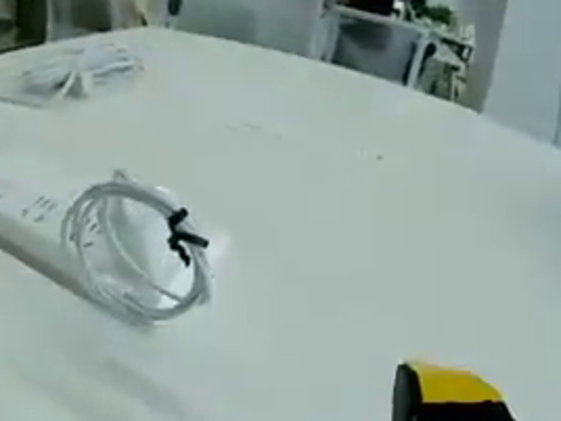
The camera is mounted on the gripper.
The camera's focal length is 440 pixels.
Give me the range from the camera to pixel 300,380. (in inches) roughly 9.6 inches
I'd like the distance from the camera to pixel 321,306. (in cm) roughly 30.2 centimetres
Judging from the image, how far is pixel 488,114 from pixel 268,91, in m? roughly 2.144 metres
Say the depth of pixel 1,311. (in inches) roughly 8.6 inches
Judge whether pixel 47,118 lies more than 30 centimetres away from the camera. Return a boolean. true
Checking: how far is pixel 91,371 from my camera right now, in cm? roughly 20.7 centimetres
